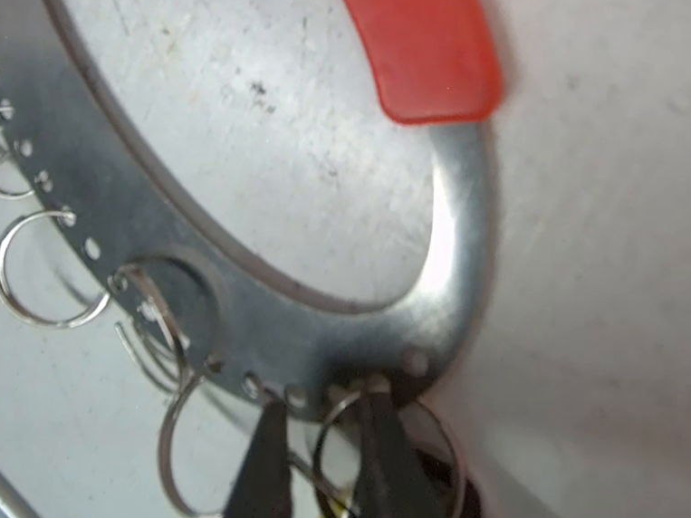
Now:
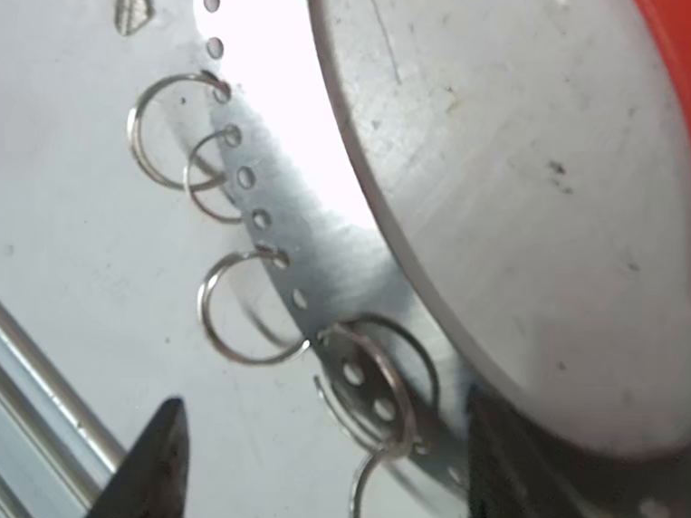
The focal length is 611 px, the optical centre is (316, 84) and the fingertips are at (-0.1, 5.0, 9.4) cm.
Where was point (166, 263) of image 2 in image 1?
out of view
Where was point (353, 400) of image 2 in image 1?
[154, 340]
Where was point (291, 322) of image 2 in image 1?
[90, 277]
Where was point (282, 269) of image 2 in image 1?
[70, 224]
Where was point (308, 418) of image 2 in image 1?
[114, 382]
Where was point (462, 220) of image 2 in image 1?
[199, 154]
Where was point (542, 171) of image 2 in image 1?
[248, 95]
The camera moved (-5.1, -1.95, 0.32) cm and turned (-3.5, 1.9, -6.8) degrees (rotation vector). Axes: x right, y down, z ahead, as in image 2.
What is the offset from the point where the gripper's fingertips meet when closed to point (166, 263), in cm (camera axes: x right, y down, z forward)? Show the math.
Same point in image 1: out of view, so can't triangulate
Depth ≈ 13.6 cm
Right of the camera ≈ -3.3 cm
Down from the camera ≈ 3.7 cm
Offset = (right, down, depth) - fingertips = (-3.3, 3.7, 13.6) - (-0.1, 5.0, 9.4) = (-3.2, -1.3, 4.2) cm
Between the fingers? no
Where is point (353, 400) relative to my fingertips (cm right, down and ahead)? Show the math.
Same point in image 1: (154, 340)
Lens distortion: small
Without the rotation = (154, 340) rotated by (3.5, -1.9, 6.8) degrees = (109, 278)
Disparity in x = 109 - 353 = -244 px
Pixels from centre = 109 - 316 = -207 px
Depth = (focal length × move right - pixels from centre × move ahead) / disparity = (611 × (-5.1) - (-207) × 0.32) / (-244) = (-3116.1 - (-66.24)) / (-244) = -3049.86 / (-244) = 12.5 cm
Right of the camera ≈ 0.8 cm
Down from the camera ≈ 6.1 cm
Offset = (right, down, depth) - fingertips = (0.8, 6.1, 12.5) - (-0.1, 5.0, 9.4) = (0.9, 1.1, 3.1) cm
Between the fingers? no
